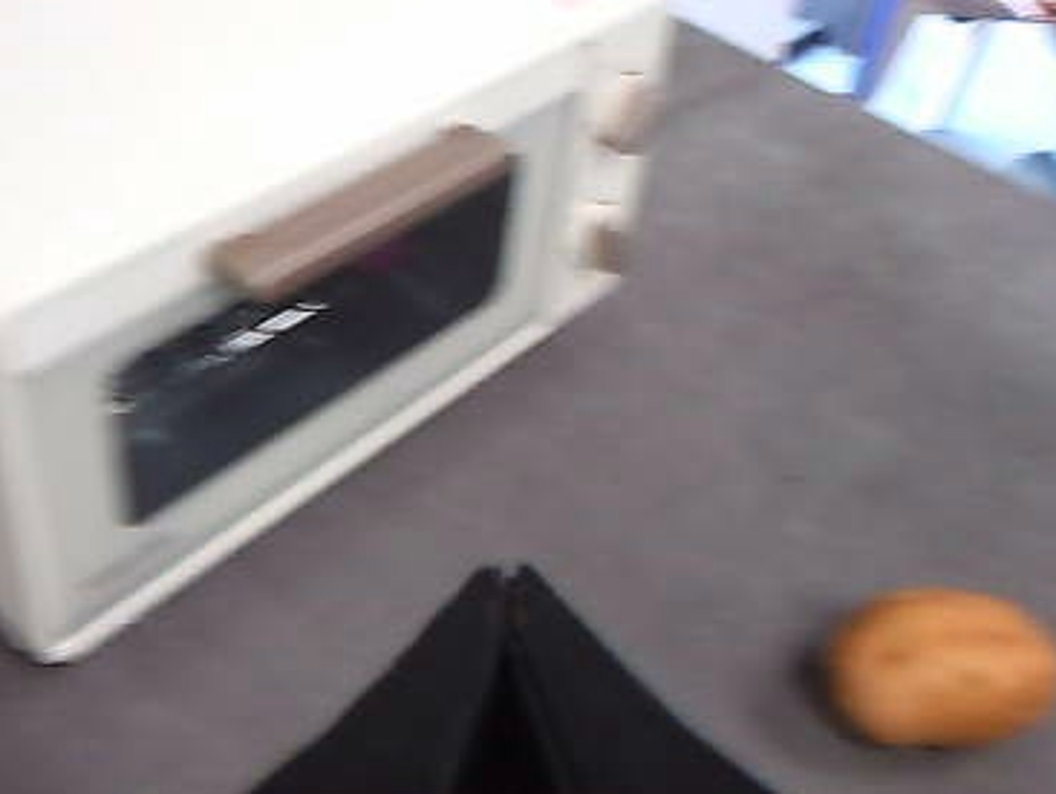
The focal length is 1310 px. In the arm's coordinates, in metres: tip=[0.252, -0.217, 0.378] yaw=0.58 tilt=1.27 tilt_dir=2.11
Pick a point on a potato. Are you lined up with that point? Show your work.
Potato: pixel (947, 668)
Going straight down, the gripper lands: below the picture
Gap right in the picture ~ 0.208 m
Gap up in the picture ~ 0.254 m
Picture right, in the arm's axes = (cos(yaw), sin(yaw)) = (cos(0.58), sin(0.58)) = (0.836, 0.548)
Picture up, in the arm's axes = (-sin(yaw), cos(yaw)) = (-0.548, 0.836)
Move = gap right * picture right + gap up * picture up = 0.208 * (0.836, 0.548) + 0.254 * (-0.548, 0.836) = (0.035, 0.326) m
Target = tip + move = (0.252, -0.217) + (0.035, 0.326) = (0.287, 0.109) m
Distance to move = sqrt(0.035**2 + 0.326**2) = 0.328 m
Lined up (within 0.02 m)? 0.328 >= 0.02, so no
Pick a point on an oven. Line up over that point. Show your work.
Oven: pixel (180, 203)
Going straight down, the gripper lands: below the picture
Gap right in the picture ~ -0.093 m
Gap up in the picture ~ 0.295 m
Picture right, in the arm's axes = (cos(yaw), sin(yaw)) = (cos(0.58), sin(0.58)) = (0.836, 0.548)
Picture up, in the arm's axes = (-sin(yaw), cos(yaw)) = (-0.548, 0.836)
Move = gap right * picture right + gap up * picture up = -0.093 * (0.836, 0.548) + 0.295 * (-0.548, 0.836) = (-0.239, 0.196) m
Target = tip + move = (0.252, -0.217) + (-0.239, 0.196) = (0.013, -0.021) m
Distance to move = sqrt((-0.239)**2 + 0.196**2) = 0.309 m
Lined up already (within 0.02 m)? 0.309 >= 0.02, so no
